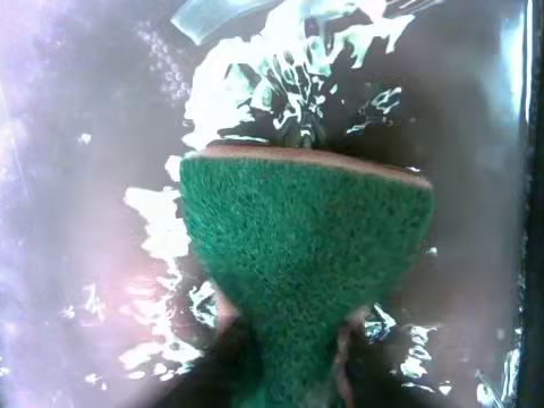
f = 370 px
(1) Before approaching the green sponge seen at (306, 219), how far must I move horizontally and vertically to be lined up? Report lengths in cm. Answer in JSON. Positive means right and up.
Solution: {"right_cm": 0.4, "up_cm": 3.3}
